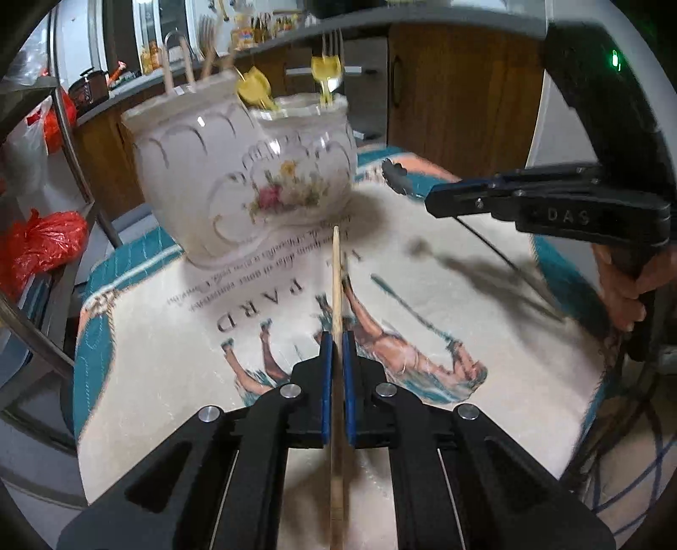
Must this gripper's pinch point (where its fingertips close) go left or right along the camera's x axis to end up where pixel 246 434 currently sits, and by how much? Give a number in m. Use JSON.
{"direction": "left", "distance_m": 0.022}

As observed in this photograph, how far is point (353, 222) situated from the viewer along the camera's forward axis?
21.8cm

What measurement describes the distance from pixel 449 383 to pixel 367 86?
0.778m

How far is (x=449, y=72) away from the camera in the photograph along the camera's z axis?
388 millimetres

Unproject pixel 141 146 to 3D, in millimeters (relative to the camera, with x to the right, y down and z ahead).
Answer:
(-116, -79, 109)

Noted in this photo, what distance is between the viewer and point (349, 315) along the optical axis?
0.507 ft

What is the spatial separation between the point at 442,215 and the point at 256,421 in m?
0.152

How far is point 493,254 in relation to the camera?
18.3 centimetres

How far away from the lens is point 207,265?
0.187 metres

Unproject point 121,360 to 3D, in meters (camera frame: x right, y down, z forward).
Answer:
(-0.151, 0.059, 0.131)

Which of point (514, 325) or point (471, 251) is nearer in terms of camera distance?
point (514, 325)

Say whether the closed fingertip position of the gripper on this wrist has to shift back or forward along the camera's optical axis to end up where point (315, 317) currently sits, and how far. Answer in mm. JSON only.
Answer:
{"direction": "forward", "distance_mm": 24}

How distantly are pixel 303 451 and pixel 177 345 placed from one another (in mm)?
102

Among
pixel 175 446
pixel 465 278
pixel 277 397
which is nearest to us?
pixel 175 446

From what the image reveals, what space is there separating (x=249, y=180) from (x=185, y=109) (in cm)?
6.4

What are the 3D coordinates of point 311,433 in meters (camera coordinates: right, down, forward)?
(-0.006, 0.042, 0.062)

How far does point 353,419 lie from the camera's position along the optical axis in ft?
0.219

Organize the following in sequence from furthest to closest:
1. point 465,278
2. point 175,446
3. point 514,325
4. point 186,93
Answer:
point 465,278, point 514,325, point 186,93, point 175,446

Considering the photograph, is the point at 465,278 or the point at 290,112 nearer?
the point at 290,112

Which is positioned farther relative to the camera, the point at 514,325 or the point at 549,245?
the point at 549,245

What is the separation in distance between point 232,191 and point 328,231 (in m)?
0.088

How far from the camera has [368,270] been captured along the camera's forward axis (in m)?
0.179

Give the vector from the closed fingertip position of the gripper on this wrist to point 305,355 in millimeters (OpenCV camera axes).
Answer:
(-16, 8, 7)

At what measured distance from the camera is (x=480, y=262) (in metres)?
0.178

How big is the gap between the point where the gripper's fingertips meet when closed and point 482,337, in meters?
0.089

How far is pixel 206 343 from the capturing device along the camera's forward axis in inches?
5.64

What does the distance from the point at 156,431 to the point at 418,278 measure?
0.631 ft
